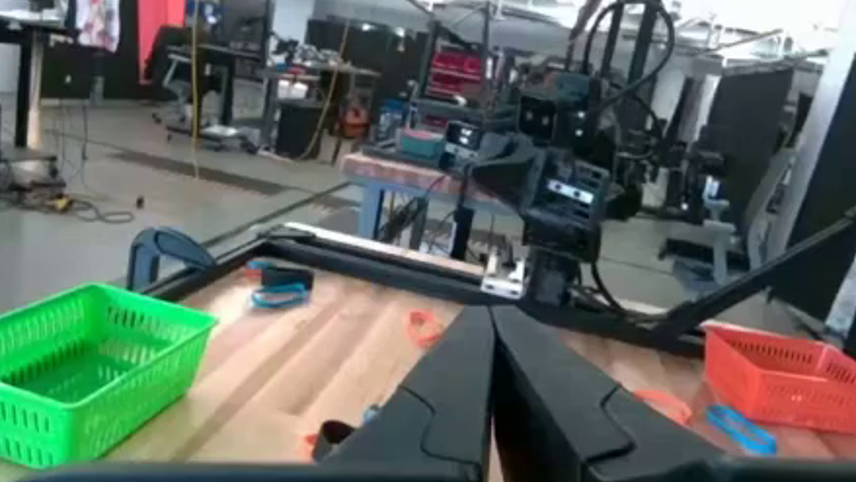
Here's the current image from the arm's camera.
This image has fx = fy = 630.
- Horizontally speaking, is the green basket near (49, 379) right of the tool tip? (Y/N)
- N
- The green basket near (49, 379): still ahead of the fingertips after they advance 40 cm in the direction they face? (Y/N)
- N
